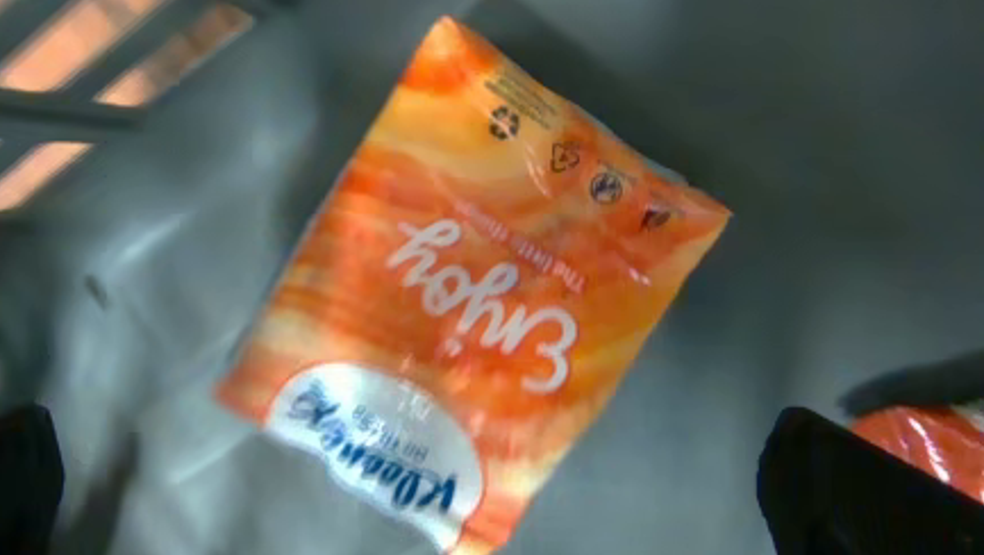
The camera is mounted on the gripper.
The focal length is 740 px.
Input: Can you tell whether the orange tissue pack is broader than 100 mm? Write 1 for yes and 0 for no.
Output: 0
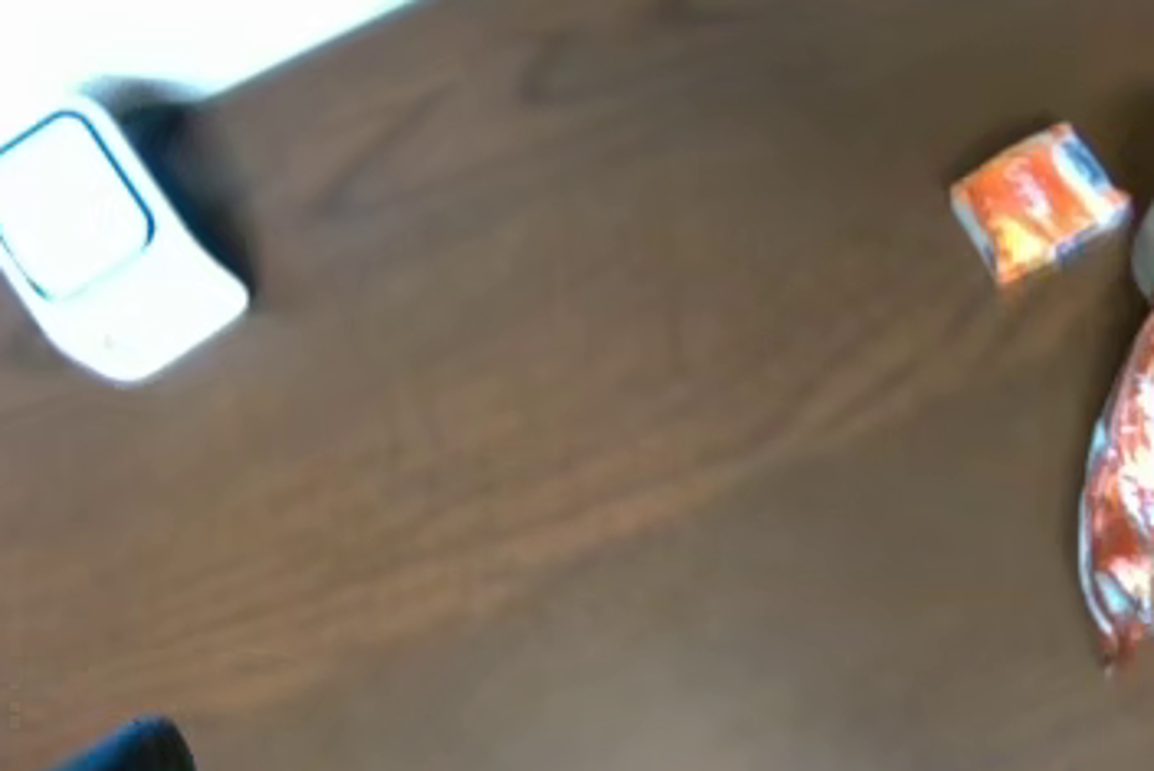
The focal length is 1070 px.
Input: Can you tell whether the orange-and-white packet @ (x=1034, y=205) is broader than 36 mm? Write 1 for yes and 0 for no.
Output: 1
